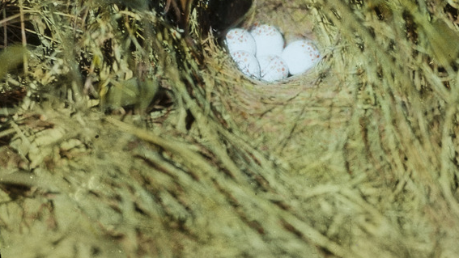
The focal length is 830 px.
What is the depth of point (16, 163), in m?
0.383
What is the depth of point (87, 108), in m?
0.395
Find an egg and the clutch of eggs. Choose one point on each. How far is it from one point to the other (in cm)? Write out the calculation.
Egg: at (300, 56), depth ≈ 45.8 cm
Clutch of eggs: at (269, 53), depth ≈ 46.0 cm
Difference in the image plane ≈ 1.7 cm
Depth difference = 46.0 - 45.8 = 0.2 cm
Straight-line distance = √(difference in the image plane² + depth difference²) = √(1.7² + 0.2²) = 1.7 cm
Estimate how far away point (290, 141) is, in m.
0.422
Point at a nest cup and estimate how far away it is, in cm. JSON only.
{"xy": [256, 6], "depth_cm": 47.8}
